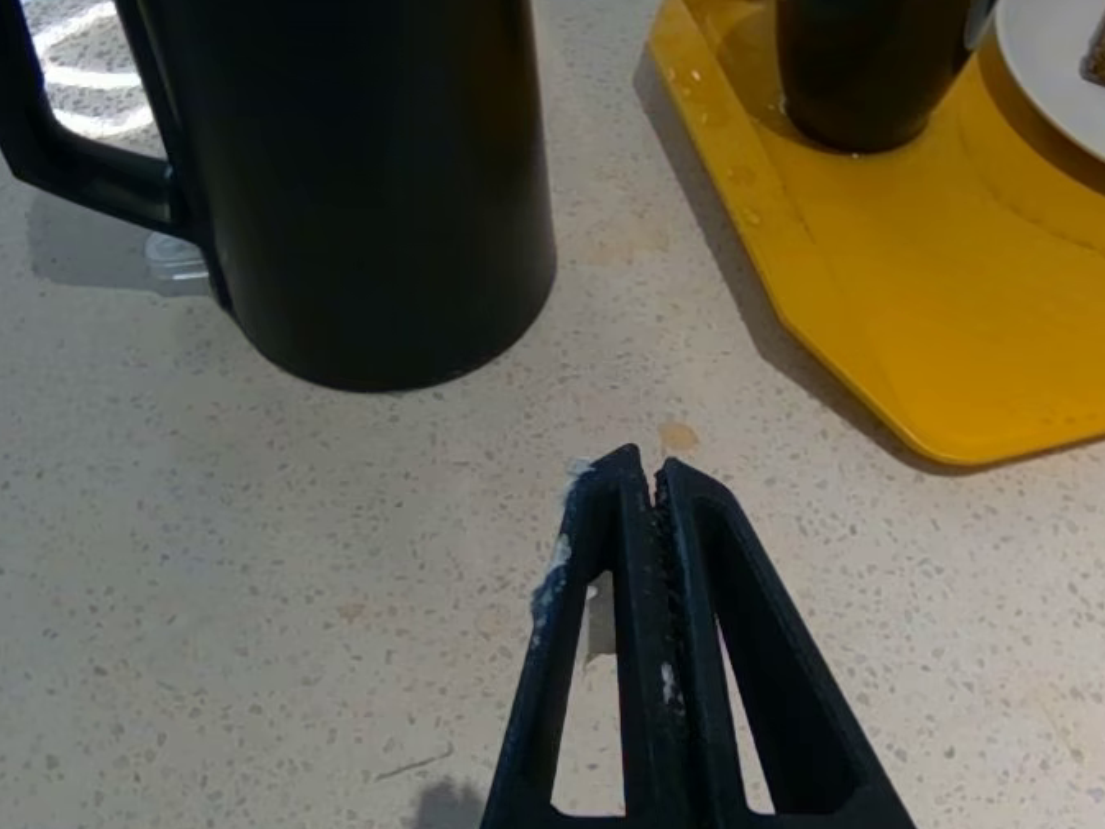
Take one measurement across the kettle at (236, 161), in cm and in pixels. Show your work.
True size: about 18.2 cm
Edge pixels: (5, 161), (545, 161)
Size in pixels = 545 - 5 = 540 px
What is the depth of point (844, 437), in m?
0.397
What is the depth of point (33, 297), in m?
0.434
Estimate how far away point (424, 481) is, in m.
0.388
